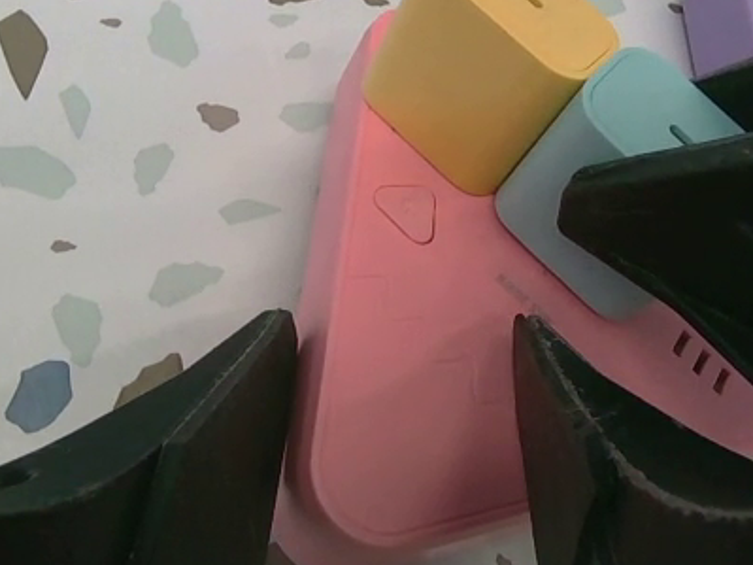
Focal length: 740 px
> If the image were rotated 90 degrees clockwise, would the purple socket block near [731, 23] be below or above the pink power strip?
below
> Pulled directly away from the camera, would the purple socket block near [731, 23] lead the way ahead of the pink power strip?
yes
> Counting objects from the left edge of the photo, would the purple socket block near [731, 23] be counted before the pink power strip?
no
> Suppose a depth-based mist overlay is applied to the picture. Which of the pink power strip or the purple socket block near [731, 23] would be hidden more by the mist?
the purple socket block
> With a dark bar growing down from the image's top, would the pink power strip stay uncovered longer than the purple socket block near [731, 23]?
yes
